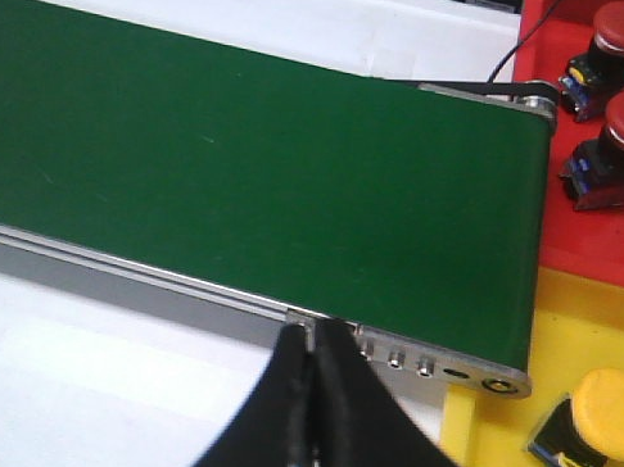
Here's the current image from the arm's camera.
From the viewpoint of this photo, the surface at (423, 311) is 30 centimeters away.
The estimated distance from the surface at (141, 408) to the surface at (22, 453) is 6 centimeters.
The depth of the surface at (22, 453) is 33 centimeters.
